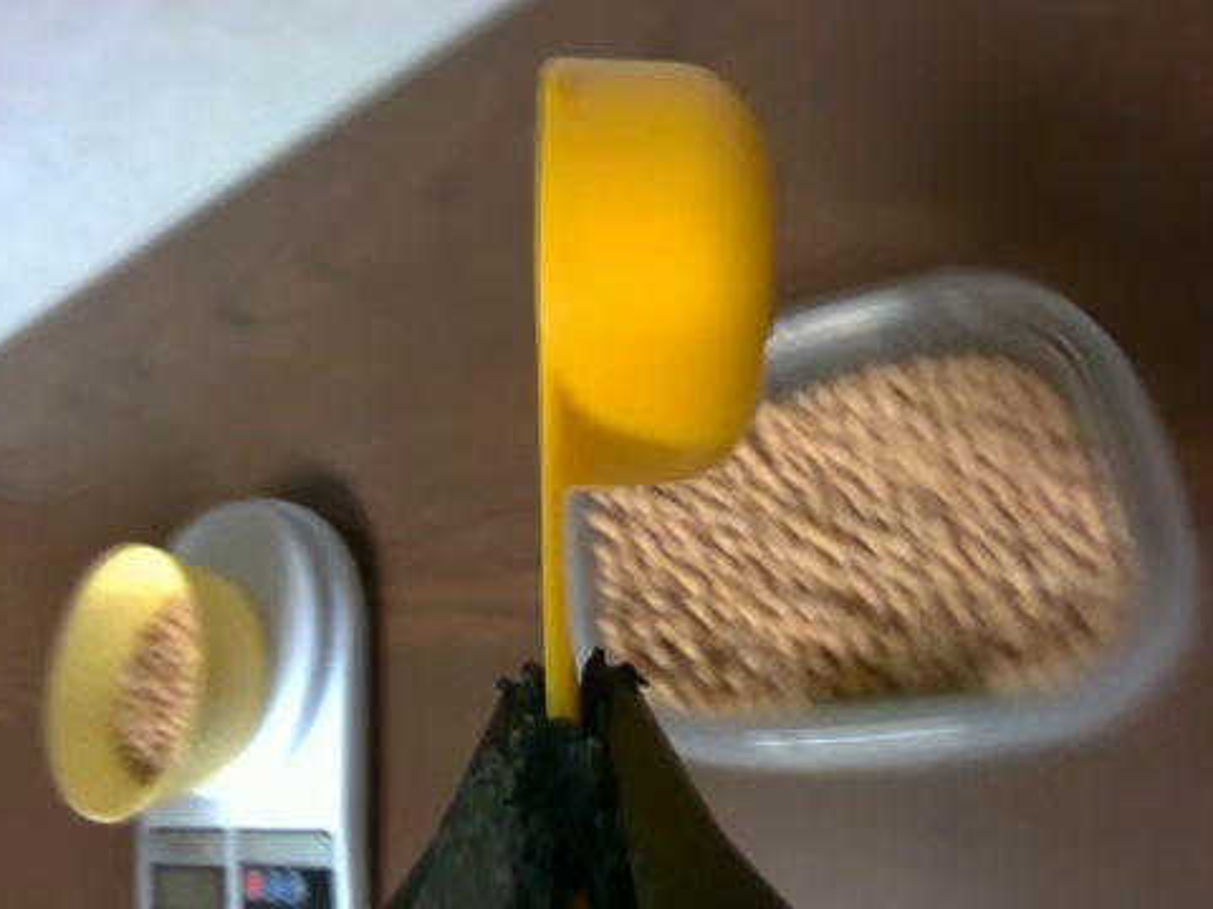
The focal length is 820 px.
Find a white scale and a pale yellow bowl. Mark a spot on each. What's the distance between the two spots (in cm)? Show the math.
White scale: at (253, 844), depth ~ 37.9 cm
Pale yellow bowl: at (135, 579), depth ~ 39.8 cm
Offset across the image ~ 13.7 cm
Depth offset = 39.8 - 37.9 = 1.9 cm
Distance = sqrt(offset across the image**2 + depth offset**2) = sqrt(13.7**2 + 1.9**2) = 13.8 cm
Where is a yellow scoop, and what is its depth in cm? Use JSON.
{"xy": [650, 180], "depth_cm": 10.3}
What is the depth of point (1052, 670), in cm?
20.5
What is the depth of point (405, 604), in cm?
39.1
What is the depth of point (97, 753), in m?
0.39
